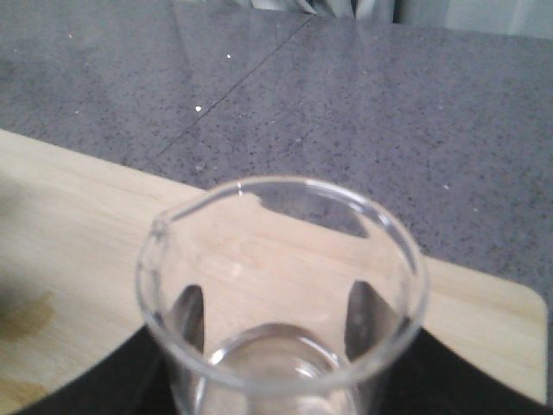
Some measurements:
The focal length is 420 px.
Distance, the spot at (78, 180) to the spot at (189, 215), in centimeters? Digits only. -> 16.6
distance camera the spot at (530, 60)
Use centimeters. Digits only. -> 36.4
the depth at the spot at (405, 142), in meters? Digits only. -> 0.278
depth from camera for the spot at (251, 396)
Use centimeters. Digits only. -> 7.6
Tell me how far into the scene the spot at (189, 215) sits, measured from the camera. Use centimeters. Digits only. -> 9.2
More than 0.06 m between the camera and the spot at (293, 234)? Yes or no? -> yes
